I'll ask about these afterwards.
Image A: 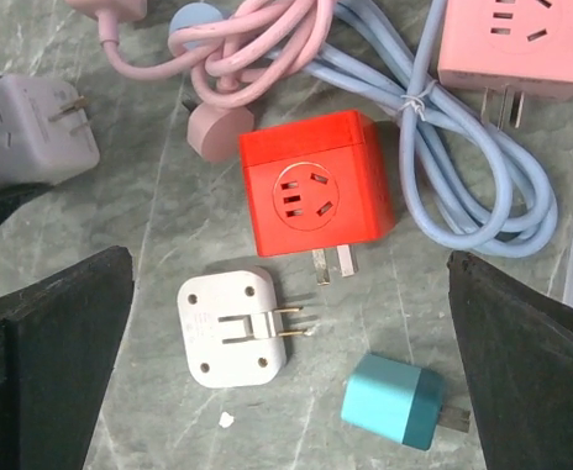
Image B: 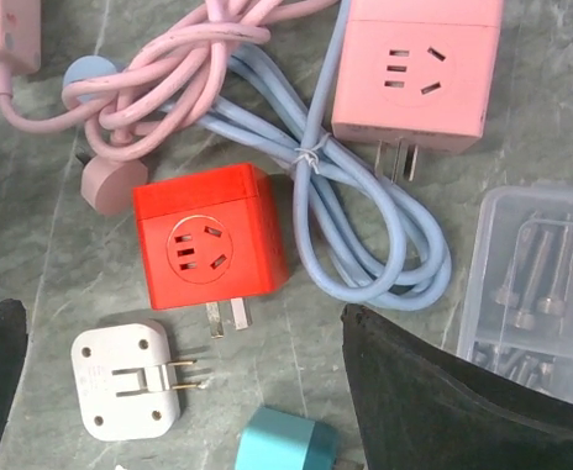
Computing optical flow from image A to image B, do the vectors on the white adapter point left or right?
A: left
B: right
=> A: left
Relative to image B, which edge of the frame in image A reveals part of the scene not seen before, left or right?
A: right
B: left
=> B: left
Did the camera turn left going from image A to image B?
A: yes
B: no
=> B: no
